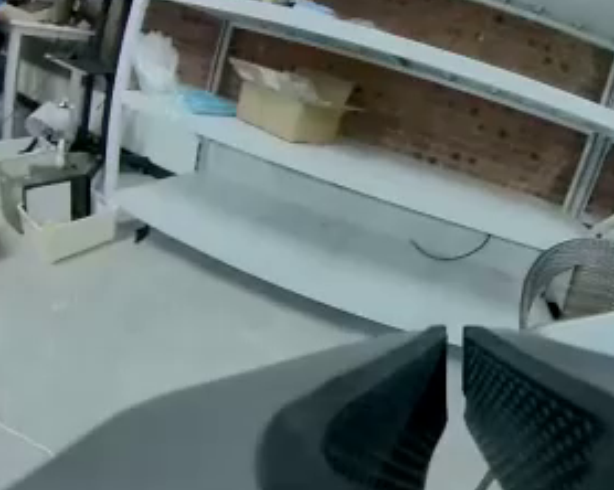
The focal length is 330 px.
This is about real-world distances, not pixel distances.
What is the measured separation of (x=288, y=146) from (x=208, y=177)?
0.94 metres

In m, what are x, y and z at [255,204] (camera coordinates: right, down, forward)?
(-0.265, -0.202, 1.757)

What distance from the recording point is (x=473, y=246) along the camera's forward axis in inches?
60.17

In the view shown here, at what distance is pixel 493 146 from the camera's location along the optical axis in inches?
52.86

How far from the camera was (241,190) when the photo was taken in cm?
186.4

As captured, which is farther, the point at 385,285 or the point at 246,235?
the point at 246,235

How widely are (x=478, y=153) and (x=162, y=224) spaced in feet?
4.70

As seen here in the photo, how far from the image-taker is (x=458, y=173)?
4.642 feet

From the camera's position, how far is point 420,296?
1260 mm

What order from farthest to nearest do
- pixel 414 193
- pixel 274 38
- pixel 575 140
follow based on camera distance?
pixel 274 38, pixel 575 140, pixel 414 193

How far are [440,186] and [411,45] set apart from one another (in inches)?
20.92

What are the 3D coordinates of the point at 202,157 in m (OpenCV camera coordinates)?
(-0.633, -0.489, 2.003)

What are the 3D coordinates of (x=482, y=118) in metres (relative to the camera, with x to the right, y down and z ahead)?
(0.797, -0.583, 1.314)

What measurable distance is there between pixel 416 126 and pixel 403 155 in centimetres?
16.0

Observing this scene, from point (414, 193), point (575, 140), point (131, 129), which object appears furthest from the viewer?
point (131, 129)

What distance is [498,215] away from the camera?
37.39 inches

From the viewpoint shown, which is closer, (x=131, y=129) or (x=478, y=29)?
(x=478, y=29)

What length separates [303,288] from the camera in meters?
1.24

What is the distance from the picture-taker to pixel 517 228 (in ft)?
2.88

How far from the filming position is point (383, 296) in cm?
124.0

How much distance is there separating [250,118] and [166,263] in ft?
2.32

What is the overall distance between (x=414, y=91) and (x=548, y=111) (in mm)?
653

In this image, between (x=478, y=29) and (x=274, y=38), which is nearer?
(x=478, y=29)
